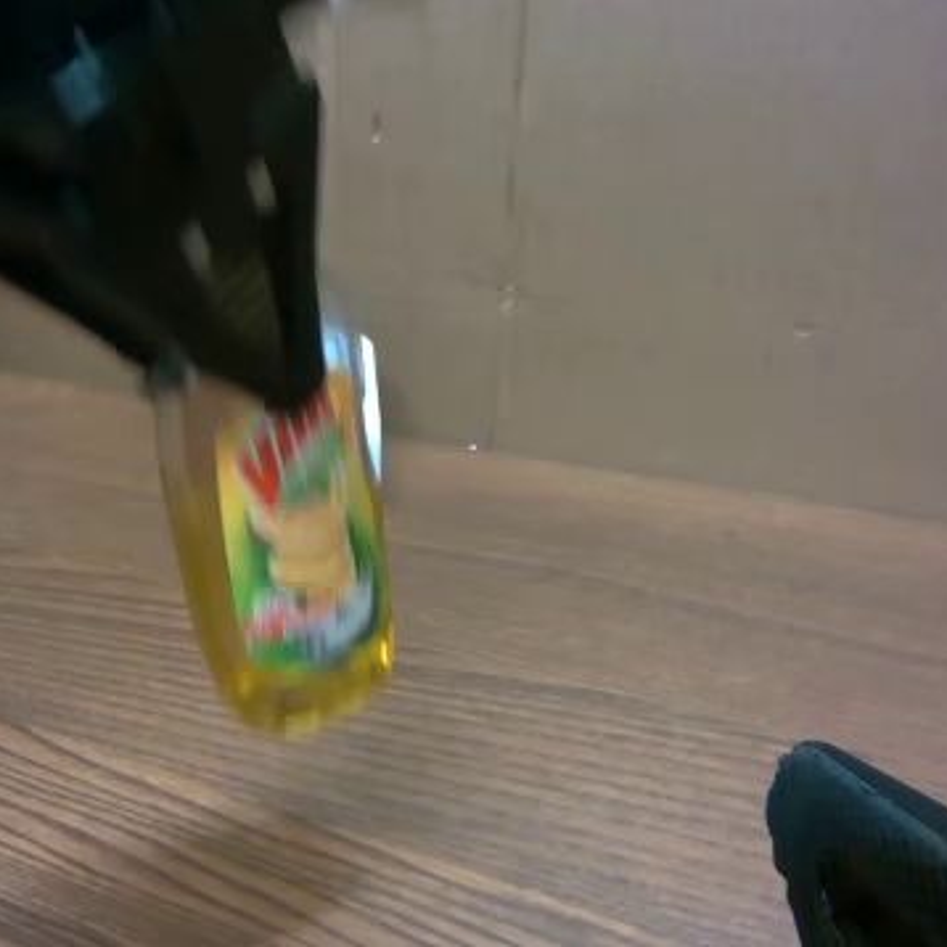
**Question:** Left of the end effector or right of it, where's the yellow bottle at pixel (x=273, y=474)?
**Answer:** left

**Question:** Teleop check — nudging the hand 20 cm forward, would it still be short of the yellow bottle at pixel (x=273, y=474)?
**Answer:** no

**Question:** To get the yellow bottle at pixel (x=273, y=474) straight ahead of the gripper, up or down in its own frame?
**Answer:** down

